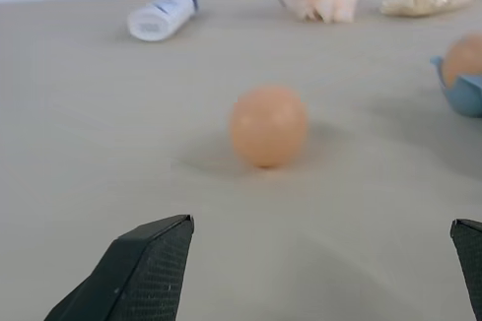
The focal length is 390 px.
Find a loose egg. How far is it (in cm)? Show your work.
Location: (269, 126)
Opposite edges: (268, 86), (268, 167)
Apparent span = 167 - 86 = 81 px
Actual span ~ 4.2 cm
Distance from the camera = focal length * actual span / apparent span = 390 * 4.2 / 81 = 20.2 cm
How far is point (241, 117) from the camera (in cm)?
19.4
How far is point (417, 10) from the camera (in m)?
0.468
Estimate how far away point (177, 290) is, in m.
0.092
